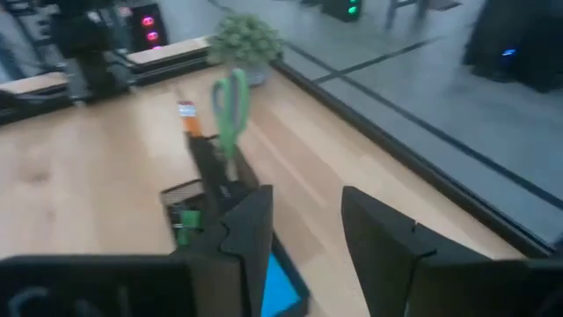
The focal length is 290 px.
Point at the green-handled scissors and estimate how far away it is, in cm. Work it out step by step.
Location: (231, 111)
Edges: (230, 73), (230, 158)
Span in the image = 158 - 73 = 85 px
Actual span ≈ 10.2 cm
Distance from the camera = focal length * actual span / span in the image = 290 * 10.2 / 85 = 34.8 cm
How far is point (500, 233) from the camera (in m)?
0.361
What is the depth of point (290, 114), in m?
0.575
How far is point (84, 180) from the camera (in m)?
0.451
